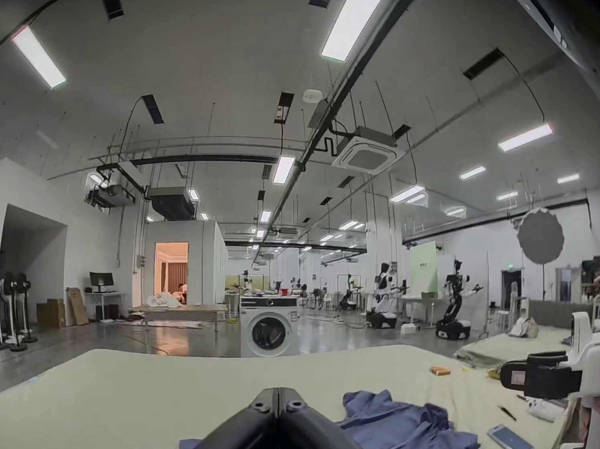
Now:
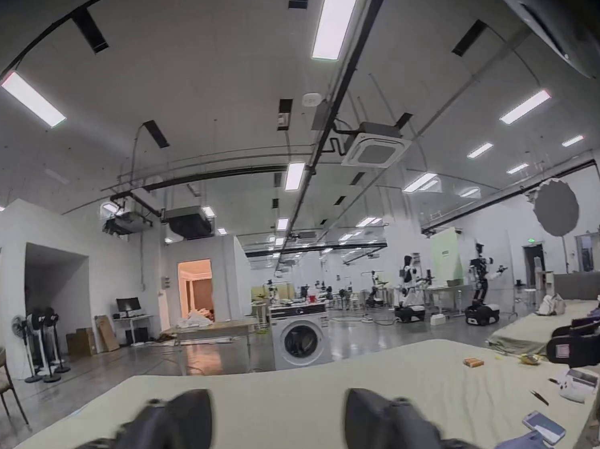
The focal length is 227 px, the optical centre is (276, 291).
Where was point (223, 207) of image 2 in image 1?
[209, 192]
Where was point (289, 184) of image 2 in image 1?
[277, 177]
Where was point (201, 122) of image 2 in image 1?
[200, 104]
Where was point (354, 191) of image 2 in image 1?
[340, 193]
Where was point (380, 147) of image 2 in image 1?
[373, 153]
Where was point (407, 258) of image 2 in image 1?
[385, 265]
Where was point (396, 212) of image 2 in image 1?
[379, 220]
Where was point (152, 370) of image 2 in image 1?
[117, 348]
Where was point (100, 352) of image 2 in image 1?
[68, 325]
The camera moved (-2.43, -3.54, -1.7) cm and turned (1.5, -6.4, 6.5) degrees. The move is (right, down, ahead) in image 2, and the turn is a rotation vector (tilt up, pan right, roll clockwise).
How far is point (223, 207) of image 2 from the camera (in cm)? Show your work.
In image 1: (209, 192)
Lens distortion: too large to triangulate
Estimated depth ≈ 907.7 cm
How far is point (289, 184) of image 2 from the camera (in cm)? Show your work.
In image 1: (277, 177)
Lens distortion: too large to triangulate
Estimated depth ≈ 485.9 cm
